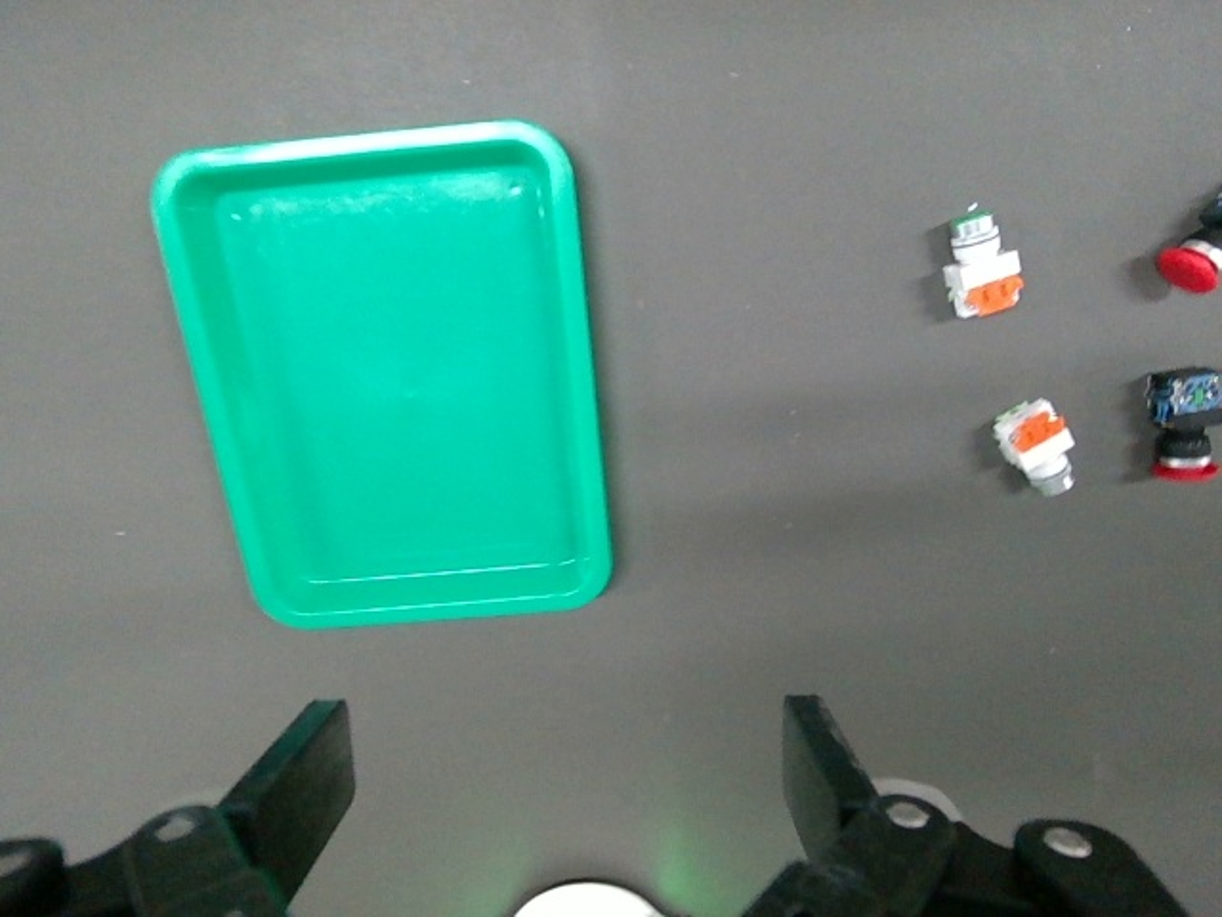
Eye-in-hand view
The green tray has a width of 0.268 m.
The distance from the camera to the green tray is 0.501 m.
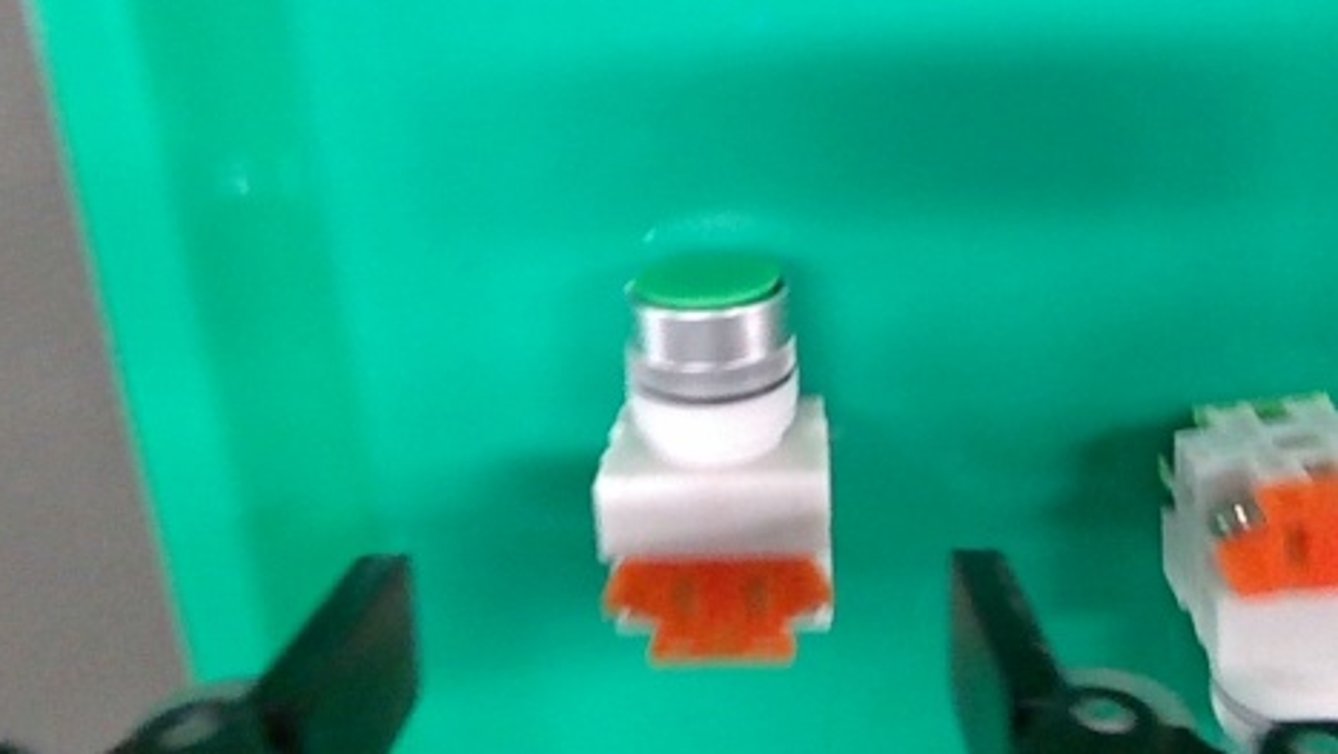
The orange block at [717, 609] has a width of 0.016 m.
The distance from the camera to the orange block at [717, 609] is 0.173 m.
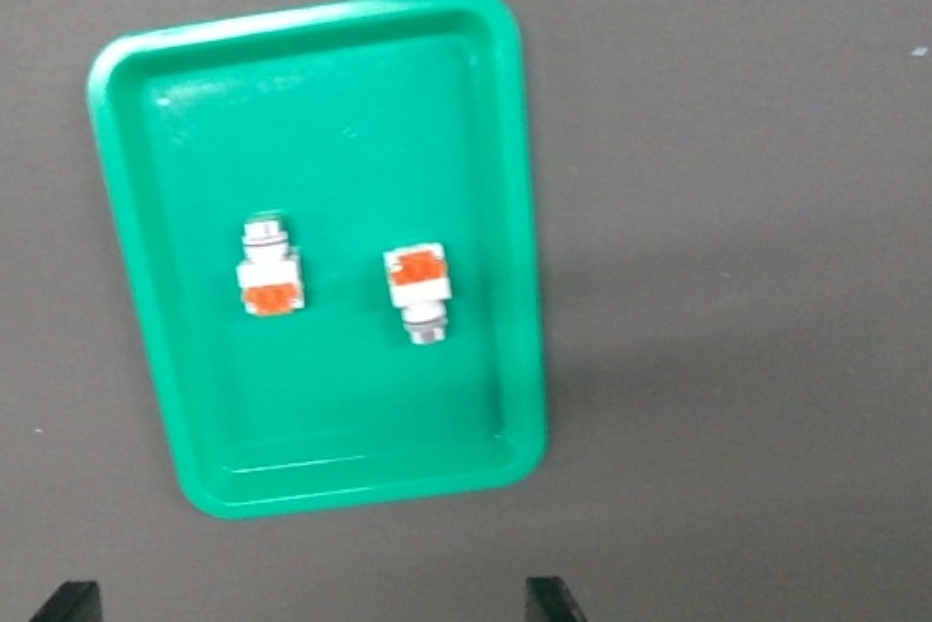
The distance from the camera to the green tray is 0.470 m.
